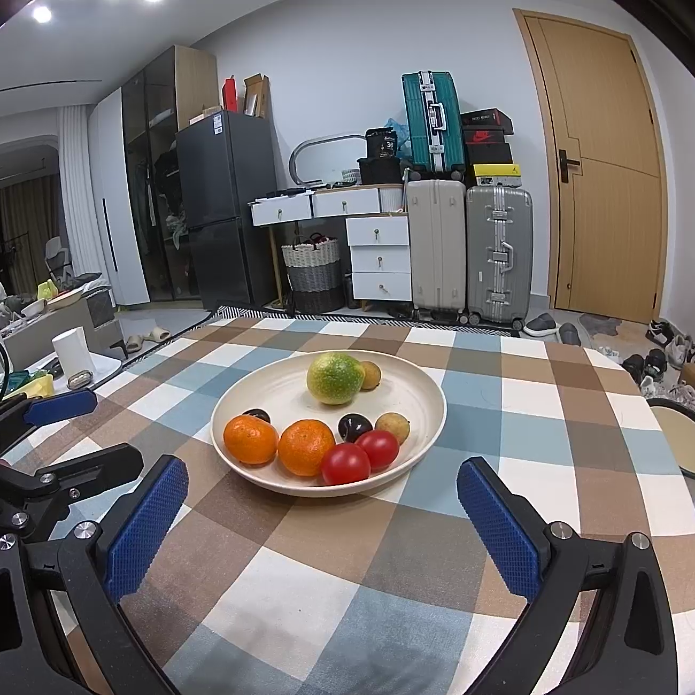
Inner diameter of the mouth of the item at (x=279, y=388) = 18.9 centimetres
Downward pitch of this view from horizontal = 24 deg
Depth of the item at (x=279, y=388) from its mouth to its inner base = 2.6 centimetres
